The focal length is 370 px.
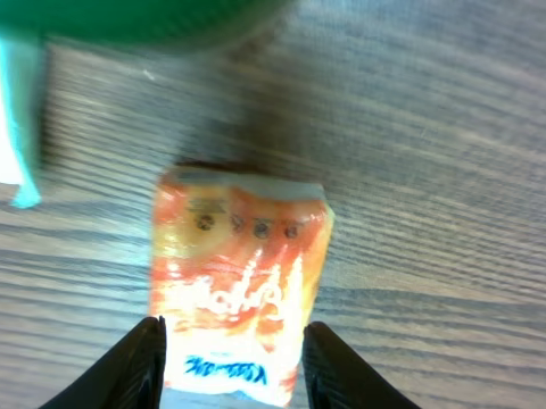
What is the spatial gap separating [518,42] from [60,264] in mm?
169

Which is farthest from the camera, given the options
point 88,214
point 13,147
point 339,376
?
point 88,214

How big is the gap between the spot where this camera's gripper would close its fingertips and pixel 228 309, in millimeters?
14

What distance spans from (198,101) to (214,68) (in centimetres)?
1.1

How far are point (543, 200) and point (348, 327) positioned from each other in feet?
0.26

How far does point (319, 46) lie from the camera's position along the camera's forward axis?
0.364 feet

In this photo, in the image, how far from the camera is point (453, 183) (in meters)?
0.13

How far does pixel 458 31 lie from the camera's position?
110mm

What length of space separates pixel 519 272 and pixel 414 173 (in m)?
0.05

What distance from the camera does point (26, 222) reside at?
13.0 centimetres

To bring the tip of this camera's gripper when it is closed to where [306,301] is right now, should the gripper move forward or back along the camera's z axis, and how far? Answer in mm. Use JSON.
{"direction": "forward", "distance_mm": 18}

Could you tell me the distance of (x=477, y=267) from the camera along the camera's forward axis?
137 mm

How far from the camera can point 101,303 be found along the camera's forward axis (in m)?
0.14

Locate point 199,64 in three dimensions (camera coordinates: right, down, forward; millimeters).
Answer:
(-23, -43, 112)

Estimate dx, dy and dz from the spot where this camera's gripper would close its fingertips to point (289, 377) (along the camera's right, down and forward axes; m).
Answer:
(0.015, 0.020, 0.022)

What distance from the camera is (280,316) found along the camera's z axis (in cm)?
11.0

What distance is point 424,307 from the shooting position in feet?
0.47

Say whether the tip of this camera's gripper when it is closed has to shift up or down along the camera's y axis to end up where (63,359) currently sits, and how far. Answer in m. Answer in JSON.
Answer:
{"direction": "down", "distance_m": 0.033}

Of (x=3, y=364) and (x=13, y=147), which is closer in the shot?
(x=13, y=147)

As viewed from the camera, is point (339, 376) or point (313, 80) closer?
point (339, 376)

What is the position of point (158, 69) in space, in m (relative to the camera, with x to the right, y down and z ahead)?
(-0.036, -0.042, 0.112)

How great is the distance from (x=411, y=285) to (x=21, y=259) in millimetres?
149

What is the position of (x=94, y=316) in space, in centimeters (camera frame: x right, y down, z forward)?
(-7.3, 4.6, 14.4)

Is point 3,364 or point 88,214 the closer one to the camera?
point 88,214

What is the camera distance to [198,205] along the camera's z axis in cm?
10.3

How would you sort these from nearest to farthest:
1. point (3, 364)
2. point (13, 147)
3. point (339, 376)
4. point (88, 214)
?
point (339, 376), point (13, 147), point (88, 214), point (3, 364)

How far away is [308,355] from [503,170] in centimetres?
8.6
